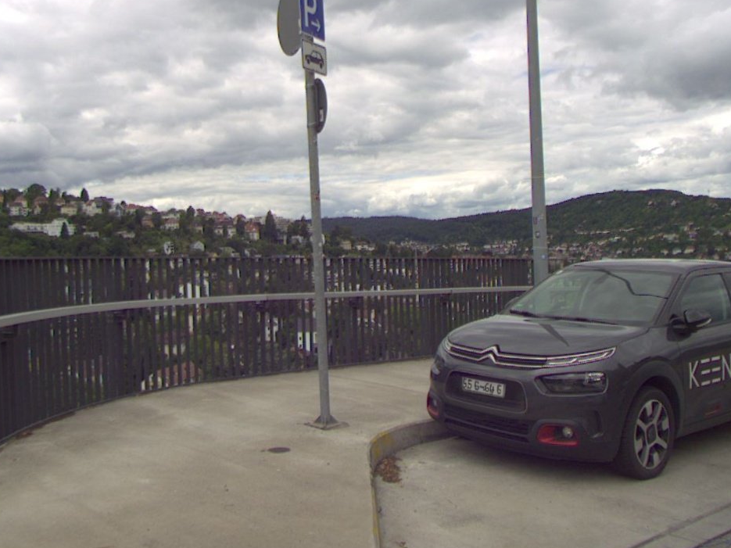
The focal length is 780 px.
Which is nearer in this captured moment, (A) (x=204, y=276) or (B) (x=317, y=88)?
(B) (x=317, y=88)

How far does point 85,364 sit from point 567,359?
401cm

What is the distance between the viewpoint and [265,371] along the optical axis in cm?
871

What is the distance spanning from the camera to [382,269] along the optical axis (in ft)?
32.4

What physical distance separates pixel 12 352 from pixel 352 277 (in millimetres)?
4868

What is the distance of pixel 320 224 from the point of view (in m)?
6.14

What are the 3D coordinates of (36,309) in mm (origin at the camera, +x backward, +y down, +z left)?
(-5672, 259, 2502)

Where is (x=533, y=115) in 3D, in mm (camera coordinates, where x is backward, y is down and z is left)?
(-12431, -2382, -2585)

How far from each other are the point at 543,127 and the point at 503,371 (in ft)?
25.0

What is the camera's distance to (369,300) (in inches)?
384

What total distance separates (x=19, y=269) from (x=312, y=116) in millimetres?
2519

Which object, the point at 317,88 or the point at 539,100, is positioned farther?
the point at 539,100

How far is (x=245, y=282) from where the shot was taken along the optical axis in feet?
28.1

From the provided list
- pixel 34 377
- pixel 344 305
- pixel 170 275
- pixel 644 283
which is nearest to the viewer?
pixel 34 377

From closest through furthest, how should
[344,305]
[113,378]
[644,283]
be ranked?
[113,378] → [644,283] → [344,305]

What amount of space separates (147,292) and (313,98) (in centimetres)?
264

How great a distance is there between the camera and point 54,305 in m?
6.00

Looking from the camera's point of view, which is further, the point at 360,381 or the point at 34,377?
the point at 360,381

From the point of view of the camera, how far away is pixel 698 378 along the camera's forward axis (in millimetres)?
6023

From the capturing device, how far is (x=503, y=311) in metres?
6.96

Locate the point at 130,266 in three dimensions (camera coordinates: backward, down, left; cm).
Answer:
(-723, -7, 224)

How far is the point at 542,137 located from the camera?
12.5 m

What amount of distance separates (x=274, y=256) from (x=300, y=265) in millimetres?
328
